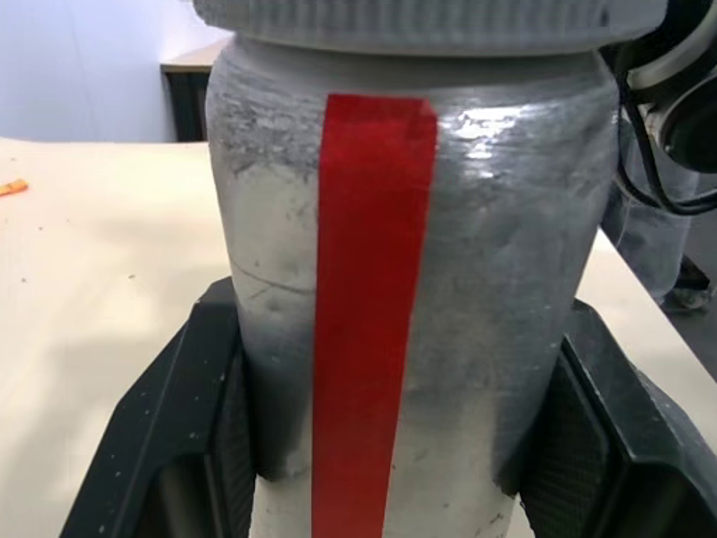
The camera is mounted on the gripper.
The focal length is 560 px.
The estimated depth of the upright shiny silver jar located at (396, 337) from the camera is six centimetres.
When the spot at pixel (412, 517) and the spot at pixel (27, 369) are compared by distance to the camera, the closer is the spot at pixel (412, 517).
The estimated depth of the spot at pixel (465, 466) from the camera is seven centimetres.
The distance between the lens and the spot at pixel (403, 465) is seven centimetres.
